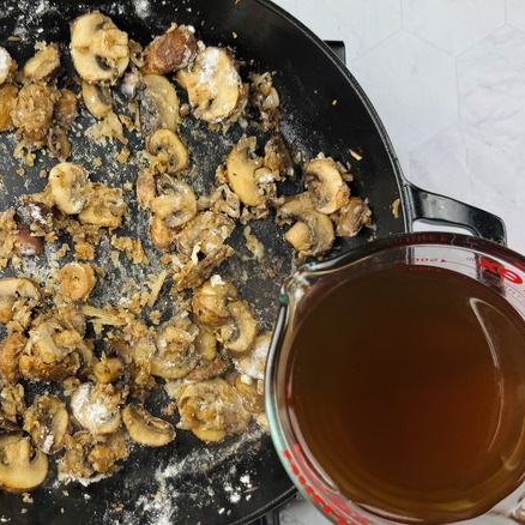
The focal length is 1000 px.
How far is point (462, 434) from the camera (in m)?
0.419
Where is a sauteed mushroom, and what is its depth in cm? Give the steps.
Position in the image: (212, 85)
Edge pixels: (205, 48), (219, 121)
Apparent size = sqrt((219 - 205)^2 + (121 - 48)^2) = 74 px
Real size ≈ 4.1 cm
Depth = focal length * real size / apparent size = 1000 * 4.1 / 74 = 55.4 cm
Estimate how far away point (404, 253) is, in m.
0.420
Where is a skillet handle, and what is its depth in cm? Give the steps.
Position in the image: (453, 213)
Edge pixels: (403, 195), (506, 234)
Apparent size = sqrt((506 - 403)^2 + (234 - 195)^2) = 110 px
Real size ≈ 5.3 cm
Depth = focal length * real size / apparent size = 1000 * 5.3 / 110 = 48.2 cm
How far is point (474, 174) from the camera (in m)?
0.587
